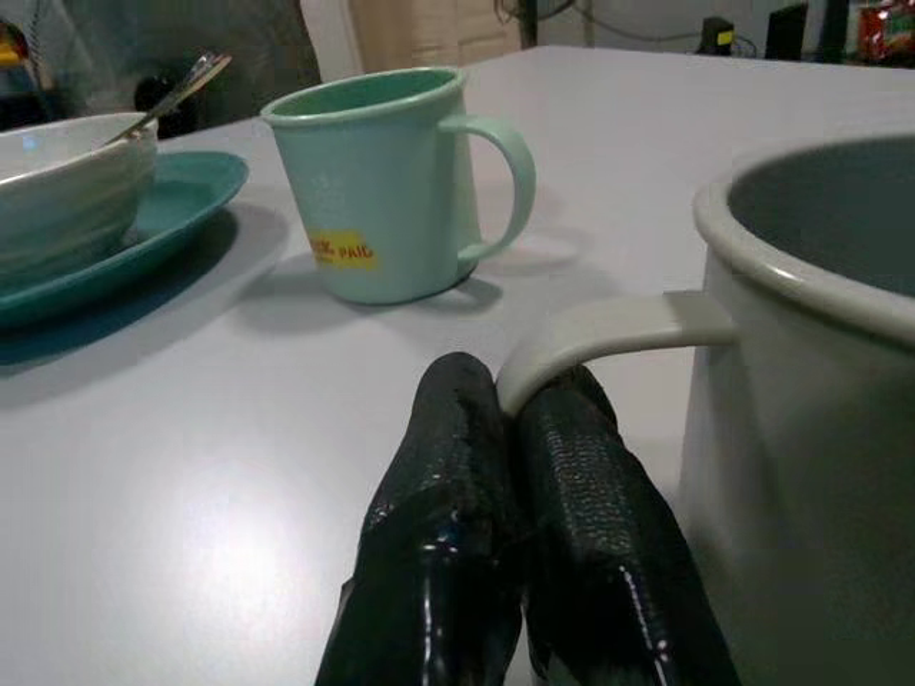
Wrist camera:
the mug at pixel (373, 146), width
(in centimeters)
Approx. 8.7 centimeters
